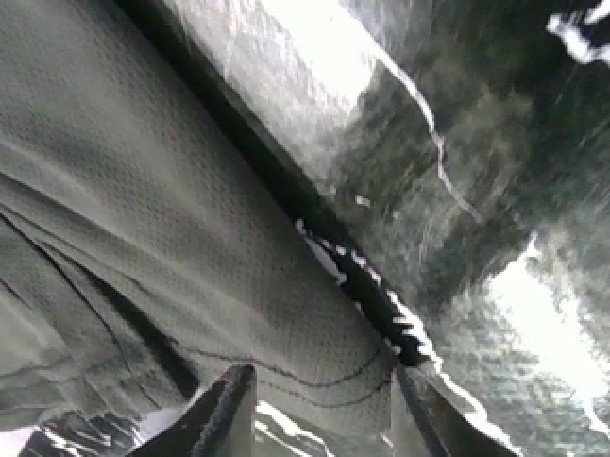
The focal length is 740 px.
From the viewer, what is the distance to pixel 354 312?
151 millimetres

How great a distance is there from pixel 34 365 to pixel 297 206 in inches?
5.95

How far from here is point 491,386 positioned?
156 mm

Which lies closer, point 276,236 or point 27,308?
point 276,236

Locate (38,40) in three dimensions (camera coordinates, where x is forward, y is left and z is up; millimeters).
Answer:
(126, 44, 31)

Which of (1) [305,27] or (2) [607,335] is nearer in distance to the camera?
(1) [305,27]

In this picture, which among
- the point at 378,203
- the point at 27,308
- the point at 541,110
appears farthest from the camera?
the point at 27,308

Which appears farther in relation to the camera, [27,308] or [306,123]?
[27,308]

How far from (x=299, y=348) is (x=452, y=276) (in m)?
0.040

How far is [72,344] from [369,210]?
0.122m

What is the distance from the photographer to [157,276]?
0.551 feet

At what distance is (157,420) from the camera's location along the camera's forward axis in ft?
0.833

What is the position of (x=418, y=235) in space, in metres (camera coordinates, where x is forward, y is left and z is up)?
(0.130, -0.020, -0.001)

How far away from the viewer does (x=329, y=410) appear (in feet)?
0.601

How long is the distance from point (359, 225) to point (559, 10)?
56 millimetres

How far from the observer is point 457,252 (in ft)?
0.423

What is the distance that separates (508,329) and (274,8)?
0.241 feet

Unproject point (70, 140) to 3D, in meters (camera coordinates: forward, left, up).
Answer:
(0.141, 0.044, 0.016)

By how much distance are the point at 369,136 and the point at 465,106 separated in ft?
0.057

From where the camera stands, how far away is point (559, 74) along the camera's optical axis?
0.315 feet

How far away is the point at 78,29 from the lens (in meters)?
0.121

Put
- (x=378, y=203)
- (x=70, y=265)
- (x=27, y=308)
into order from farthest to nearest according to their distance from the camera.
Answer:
(x=27, y=308)
(x=70, y=265)
(x=378, y=203)

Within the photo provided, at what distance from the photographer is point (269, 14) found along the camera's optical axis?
108 millimetres
